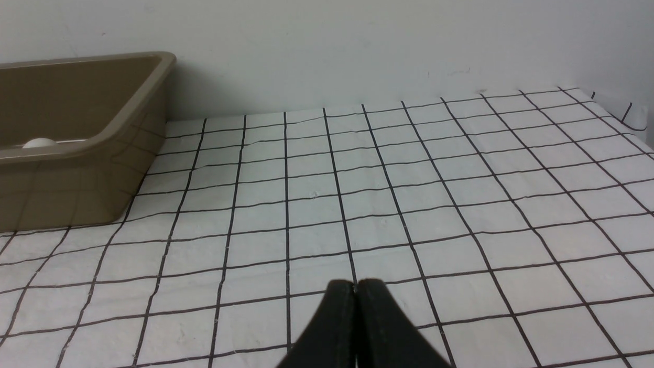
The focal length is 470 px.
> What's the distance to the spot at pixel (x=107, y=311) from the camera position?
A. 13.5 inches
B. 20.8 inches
A
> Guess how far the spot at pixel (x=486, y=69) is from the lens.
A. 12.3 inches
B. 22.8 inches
B
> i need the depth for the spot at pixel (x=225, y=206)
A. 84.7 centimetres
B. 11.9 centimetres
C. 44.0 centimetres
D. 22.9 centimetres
C
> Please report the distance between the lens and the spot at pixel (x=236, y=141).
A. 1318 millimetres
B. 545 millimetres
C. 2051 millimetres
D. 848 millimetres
B
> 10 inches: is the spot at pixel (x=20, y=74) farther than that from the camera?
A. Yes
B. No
A
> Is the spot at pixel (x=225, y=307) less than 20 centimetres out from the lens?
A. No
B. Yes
A
